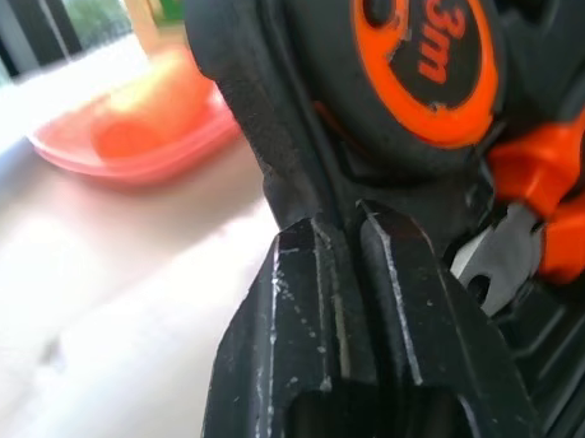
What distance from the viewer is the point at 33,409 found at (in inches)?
7.00

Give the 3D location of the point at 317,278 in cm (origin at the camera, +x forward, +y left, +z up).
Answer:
(6.9, -0.3, -0.8)

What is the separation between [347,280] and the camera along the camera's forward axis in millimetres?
75

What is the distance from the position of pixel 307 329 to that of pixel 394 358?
0.011m

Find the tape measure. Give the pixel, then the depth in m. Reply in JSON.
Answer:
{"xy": [422, 36], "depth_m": 0.100}

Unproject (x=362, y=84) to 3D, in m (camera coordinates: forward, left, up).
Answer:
(0.092, -0.013, 0.025)

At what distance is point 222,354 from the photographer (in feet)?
0.211

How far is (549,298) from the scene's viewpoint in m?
0.139

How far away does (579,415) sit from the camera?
126 mm

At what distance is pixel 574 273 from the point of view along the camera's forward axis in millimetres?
142

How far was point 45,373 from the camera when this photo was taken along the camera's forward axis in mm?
189

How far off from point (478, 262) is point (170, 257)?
147 mm

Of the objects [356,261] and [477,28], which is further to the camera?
[477,28]

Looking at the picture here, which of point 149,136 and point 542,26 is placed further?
point 149,136

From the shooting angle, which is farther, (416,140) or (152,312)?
(152,312)

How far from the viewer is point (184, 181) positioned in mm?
276
